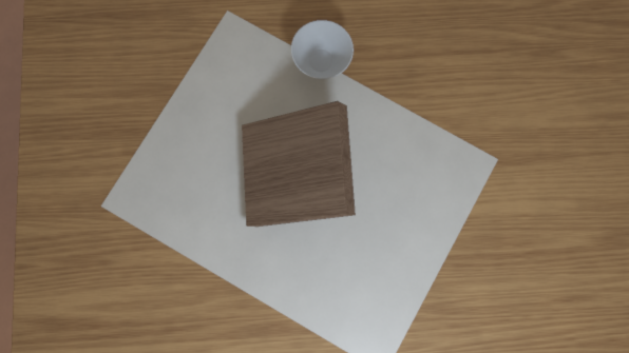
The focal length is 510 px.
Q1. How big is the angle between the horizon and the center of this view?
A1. roughly 79 degrees

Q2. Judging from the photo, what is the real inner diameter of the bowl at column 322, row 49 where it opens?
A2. roughly 104 mm

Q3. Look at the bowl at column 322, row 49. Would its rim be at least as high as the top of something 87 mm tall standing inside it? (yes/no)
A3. no

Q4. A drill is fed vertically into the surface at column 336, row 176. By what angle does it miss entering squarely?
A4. roughly 33 degrees

